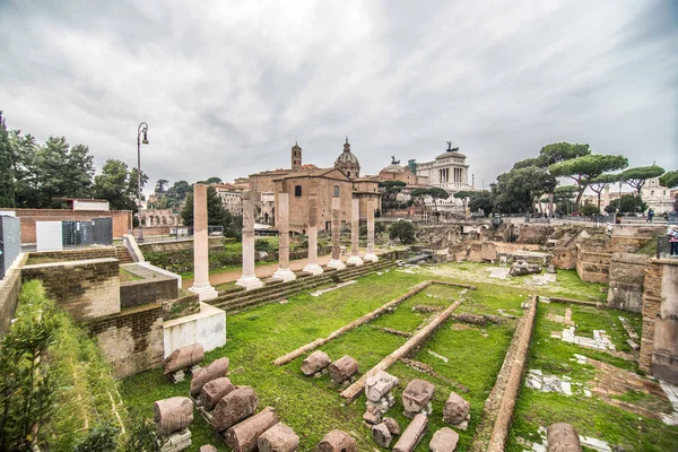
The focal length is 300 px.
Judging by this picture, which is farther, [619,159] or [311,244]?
[619,159]

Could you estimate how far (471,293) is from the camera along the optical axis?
12969 millimetres

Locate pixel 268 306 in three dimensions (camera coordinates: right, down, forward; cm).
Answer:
(-254, 291, 1088)

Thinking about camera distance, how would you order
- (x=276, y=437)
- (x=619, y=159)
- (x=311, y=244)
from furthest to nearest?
(x=619, y=159), (x=311, y=244), (x=276, y=437)

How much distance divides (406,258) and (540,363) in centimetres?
1527

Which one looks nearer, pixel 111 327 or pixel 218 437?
pixel 218 437

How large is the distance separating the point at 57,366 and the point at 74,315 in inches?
129

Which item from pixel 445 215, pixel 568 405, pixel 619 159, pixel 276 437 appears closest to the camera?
pixel 276 437

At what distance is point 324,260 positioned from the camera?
19516mm

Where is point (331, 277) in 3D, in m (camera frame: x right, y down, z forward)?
(-0.36, 2.55, 14.99)

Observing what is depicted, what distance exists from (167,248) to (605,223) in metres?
31.2

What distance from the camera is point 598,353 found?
7539mm

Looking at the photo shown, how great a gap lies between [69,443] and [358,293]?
11.2m

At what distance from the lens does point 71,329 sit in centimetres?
514

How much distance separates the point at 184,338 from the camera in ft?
23.6

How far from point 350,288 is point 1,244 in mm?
11049

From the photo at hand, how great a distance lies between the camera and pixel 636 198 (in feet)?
134

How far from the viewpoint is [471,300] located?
11922 mm

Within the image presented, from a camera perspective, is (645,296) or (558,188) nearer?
(645,296)

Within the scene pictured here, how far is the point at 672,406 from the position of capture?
555 centimetres

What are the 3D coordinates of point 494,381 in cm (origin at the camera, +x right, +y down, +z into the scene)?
(318, 318, 619)

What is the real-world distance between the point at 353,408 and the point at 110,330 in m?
5.12

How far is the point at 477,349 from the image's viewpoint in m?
7.64
